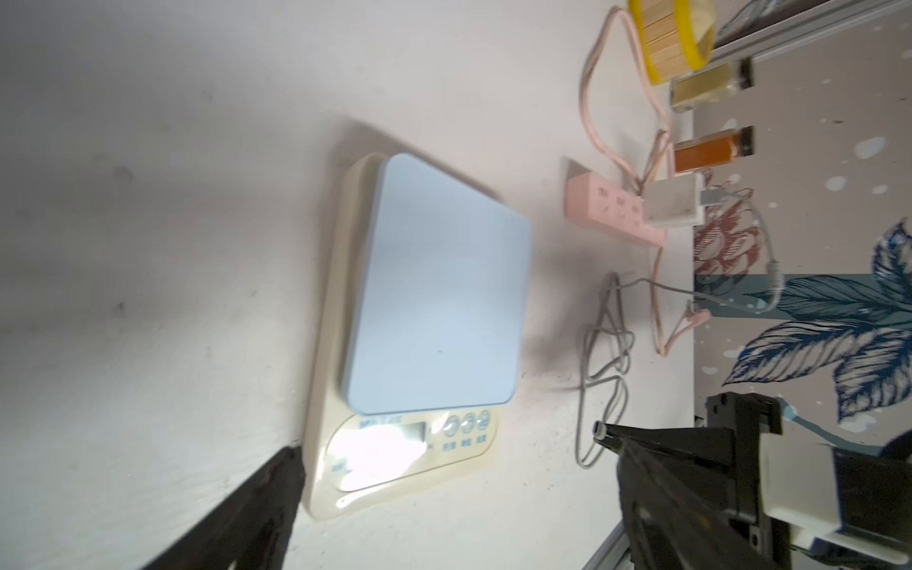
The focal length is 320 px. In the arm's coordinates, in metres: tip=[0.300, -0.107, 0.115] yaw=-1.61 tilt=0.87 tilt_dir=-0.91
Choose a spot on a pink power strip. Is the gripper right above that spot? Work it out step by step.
Pink power strip: at (603, 206)
Where the gripper would land: (351, 401)
Offset right in the picture ≈ 0.270 m
Offset up in the picture ≈ 0.131 m
Picture right, in the arm's axes = (cos(yaw), sin(yaw)) = (cos(-1.61), sin(-1.61)) = (-0.039, -0.999)
Picture up, in the arm's axes = (-sin(yaw), cos(yaw)) = (0.999, -0.039)
Move = offset right · picture right + offset up · picture up = 0.270 · (-0.039, -0.999) + 0.131 · (0.999, -0.039) = (0.120, -0.275) m
Target = tip + move = (0.300, -0.107) + (0.120, -0.275) = (0.420, -0.382) m
Distance to move = √(0.120² + (-0.275)²) = 0.300 m
Lined up (within 0.02 m)? 0.300 ≥ 0.02, so no
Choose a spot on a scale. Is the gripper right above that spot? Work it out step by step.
Scale: at (416, 366)
Where the gripper would land: (351, 401)
Offset right in the picture ≈ 0.036 m
Offset up in the picture ≈ 0.010 m
Picture right, in the arm's axes = (cos(yaw), sin(yaw)) = (cos(-1.61), sin(-1.61)) = (-0.039, -0.999)
Picture up, in the arm's axes = (-sin(yaw), cos(yaw)) = (0.999, -0.039)
Move = offset right · picture right + offset up · picture up = 0.036 · (-0.039, -0.999) + 0.010 · (0.999, -0.039) = (0.009, -0.036) m
Target = tip + move = (0.300, -0.107) + (0.009, -0.036) = (0.309, -0.143) m
Distance to move = √(0.009² + (-0.036)²) = 0.037 m
Lined up (within 0.02 m)? 0.037 ≥ 0.02, so no
